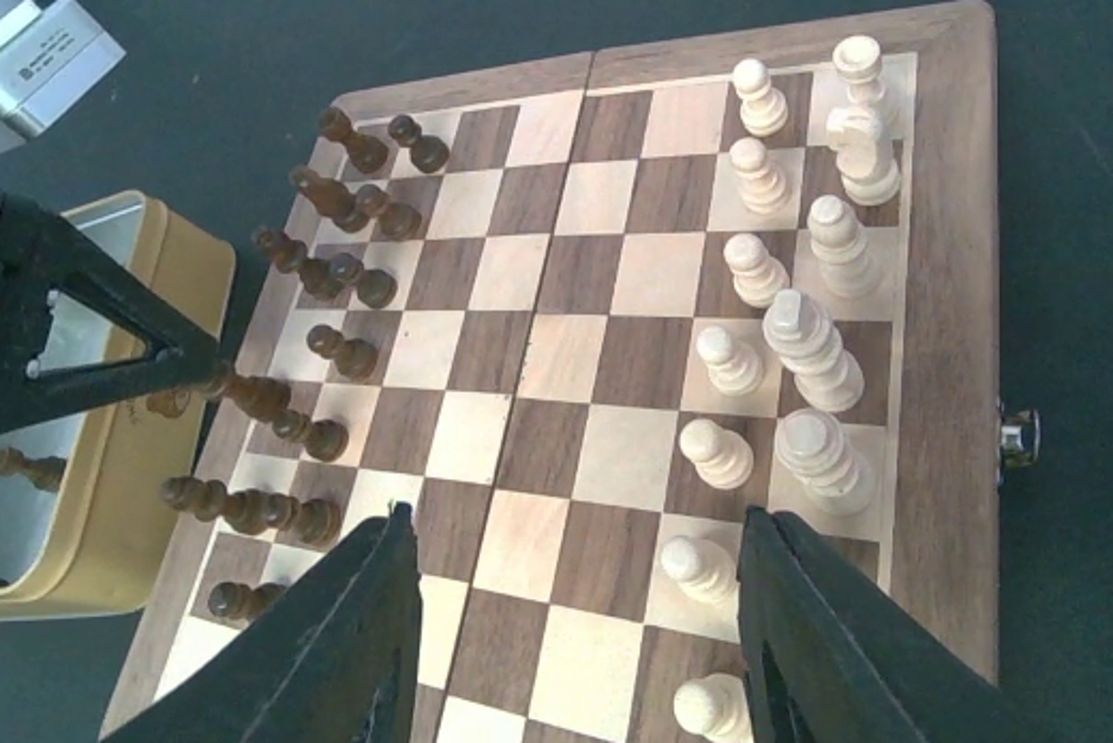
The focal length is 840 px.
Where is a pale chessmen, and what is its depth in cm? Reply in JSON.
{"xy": [803, 335], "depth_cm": 19.4}
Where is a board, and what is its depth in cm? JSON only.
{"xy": [536, 384], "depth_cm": 28.0}
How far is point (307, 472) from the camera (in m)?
0.309
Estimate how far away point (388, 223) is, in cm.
33.3
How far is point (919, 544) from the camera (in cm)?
20.8
